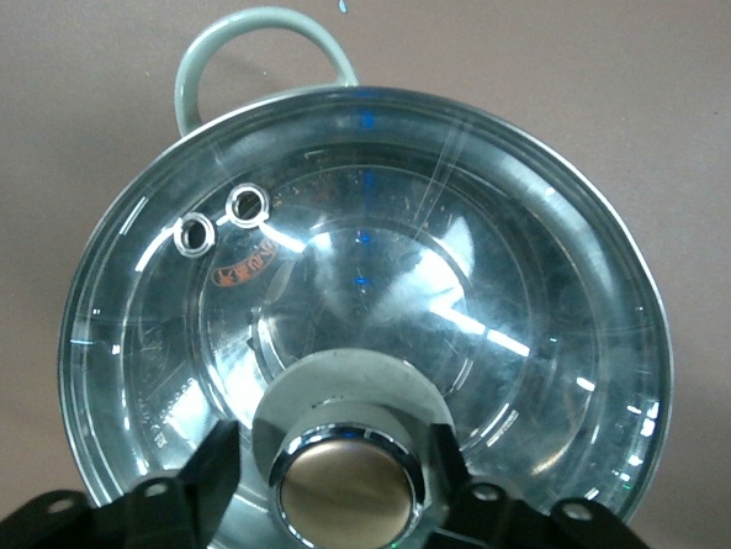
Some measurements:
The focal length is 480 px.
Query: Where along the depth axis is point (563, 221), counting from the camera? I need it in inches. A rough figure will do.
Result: I'd say 7in.
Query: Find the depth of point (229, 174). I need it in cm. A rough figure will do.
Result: Point (229, 174) sits about 18cm away.
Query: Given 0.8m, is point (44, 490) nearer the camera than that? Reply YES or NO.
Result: YES
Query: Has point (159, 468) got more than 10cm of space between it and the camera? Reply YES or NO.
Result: YES
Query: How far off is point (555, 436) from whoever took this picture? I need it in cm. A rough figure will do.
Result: Its depth is about 22cm.
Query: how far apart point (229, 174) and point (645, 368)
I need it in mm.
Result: Just about 176mm.
